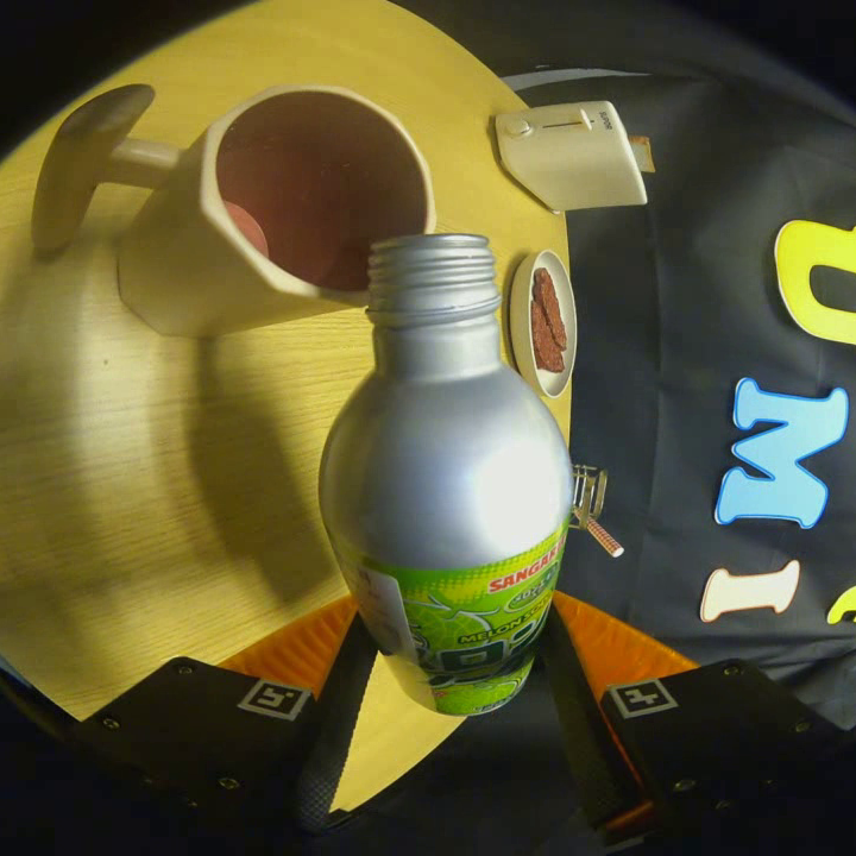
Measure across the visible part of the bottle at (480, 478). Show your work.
Real span: about 5.7 cm
Edges: (326, 445), (571, 498)
Span in the image = sqrt((571 - 326)^2 + (498 - 445)^2) = 251 px
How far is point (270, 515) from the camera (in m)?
0.210
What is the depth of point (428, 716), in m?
0.375
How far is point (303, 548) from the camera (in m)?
0.230
